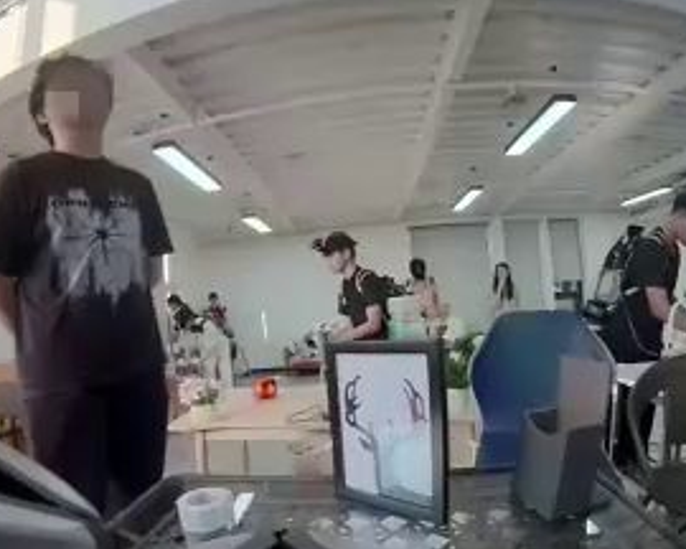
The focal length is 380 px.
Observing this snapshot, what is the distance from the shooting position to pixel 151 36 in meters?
1.69

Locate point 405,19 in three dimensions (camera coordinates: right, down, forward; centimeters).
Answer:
(40.6, -157.4, 224.1)

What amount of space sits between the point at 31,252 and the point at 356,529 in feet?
2.60

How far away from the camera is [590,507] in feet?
1.11

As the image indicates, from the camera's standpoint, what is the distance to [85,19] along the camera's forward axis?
61.01 inches

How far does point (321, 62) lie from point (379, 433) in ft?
9.04

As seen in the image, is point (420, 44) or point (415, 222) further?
point (415, 222)

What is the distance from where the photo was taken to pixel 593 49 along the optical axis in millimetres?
2478

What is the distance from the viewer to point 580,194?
202.69 inches

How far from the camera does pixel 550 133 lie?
12.621 ft

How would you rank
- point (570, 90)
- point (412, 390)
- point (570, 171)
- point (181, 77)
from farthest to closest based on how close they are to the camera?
point (570, 171)
point (570, 90)
point (181, 77)
point (412, 390)

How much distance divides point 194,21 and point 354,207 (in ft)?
11.27

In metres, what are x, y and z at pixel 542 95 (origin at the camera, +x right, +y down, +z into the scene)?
(1.713, -1.570, 3.136)

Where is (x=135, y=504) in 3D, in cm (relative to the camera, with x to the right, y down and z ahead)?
(-27.3, 30.0, 40.3)

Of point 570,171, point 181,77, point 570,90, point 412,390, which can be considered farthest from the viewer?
point 570,171

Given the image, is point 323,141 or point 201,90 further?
point 323,141

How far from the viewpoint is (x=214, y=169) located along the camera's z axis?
4.00m

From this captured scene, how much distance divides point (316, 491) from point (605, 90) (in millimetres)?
3865

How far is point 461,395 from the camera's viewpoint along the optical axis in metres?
1.45

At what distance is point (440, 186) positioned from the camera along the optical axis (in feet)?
16.55

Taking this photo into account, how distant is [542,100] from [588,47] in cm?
77.2

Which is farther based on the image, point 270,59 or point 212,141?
point 212,141

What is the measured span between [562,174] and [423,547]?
219.12 inches
